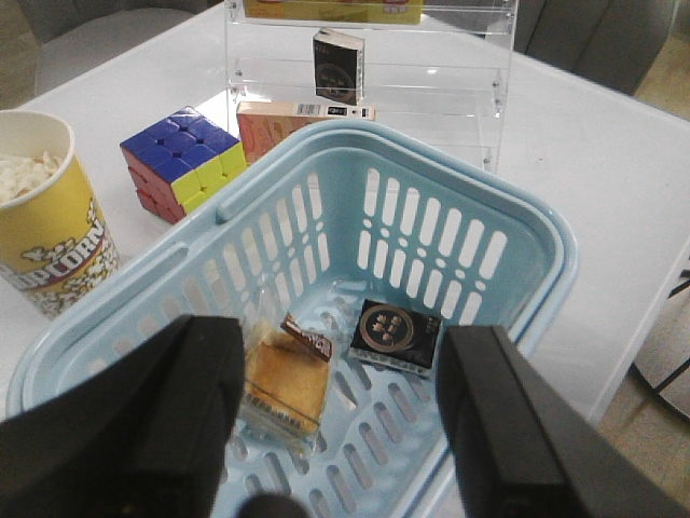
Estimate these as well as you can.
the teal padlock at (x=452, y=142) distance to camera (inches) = no teal padlock in view
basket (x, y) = (x=518, y=231)
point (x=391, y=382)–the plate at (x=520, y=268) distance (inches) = can't see any plate
